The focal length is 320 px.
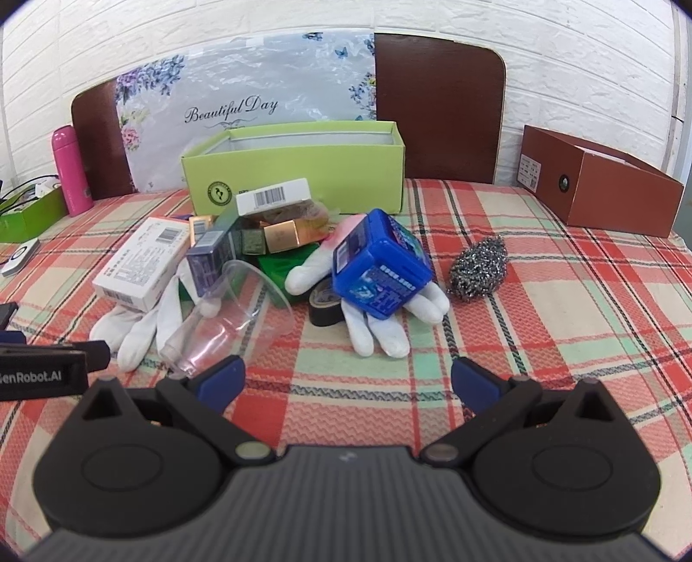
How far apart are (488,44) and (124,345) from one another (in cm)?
62.8

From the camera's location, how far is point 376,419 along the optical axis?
181 mm

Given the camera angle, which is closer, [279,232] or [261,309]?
[261,309]

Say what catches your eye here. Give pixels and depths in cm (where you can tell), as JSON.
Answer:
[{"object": "brown box", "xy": [600, 184], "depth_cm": 32.4}, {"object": "white medicine box", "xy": [141, 263], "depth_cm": 25.5}, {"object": "steel scourer", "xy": [478, 268], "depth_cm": 25.2}, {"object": "open green box", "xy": [298, 173]}, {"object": "clear plastic cup", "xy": [234, 316]}, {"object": "blue cube box", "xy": [384, 263], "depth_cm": 21.7}]

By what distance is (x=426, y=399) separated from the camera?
0.630 feet

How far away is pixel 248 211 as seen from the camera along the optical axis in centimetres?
26.9

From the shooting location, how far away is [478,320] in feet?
0.812

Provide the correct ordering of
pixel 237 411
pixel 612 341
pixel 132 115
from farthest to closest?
pixel 132 115, pixel 612 341, pixel 237 411

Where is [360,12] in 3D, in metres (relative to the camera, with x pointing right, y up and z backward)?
(0.022, 0.422, -0.376)

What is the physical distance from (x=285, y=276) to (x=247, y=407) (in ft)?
0.387

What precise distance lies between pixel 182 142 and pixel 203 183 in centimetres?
20.4

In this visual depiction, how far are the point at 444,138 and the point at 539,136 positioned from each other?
161mm

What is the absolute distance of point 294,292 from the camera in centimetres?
24.1

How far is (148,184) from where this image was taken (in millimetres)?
539

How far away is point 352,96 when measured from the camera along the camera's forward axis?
1.455 feet

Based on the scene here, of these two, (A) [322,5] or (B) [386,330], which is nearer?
(B) [386,330]

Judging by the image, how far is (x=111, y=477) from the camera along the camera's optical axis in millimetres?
38

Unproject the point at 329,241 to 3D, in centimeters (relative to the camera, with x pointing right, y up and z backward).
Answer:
(-1.6, 3.7, -30.8)
